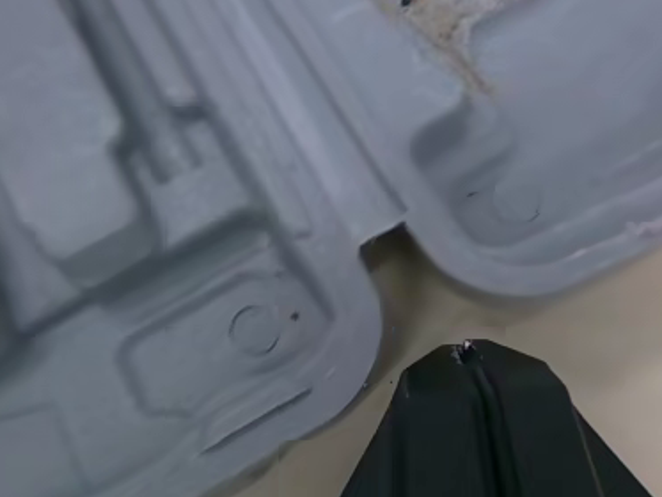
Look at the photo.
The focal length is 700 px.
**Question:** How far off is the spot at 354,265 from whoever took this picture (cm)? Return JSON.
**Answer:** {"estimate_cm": 10.0}

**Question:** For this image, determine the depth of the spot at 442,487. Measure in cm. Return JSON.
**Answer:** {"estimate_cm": 6.2}

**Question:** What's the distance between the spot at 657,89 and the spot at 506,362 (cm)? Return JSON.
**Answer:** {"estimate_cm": 6.7}

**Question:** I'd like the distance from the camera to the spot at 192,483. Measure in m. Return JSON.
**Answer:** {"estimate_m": 0.098}

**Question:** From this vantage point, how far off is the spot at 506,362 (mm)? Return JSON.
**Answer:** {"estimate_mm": 82}

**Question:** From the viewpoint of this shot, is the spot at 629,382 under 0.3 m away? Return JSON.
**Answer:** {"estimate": true}

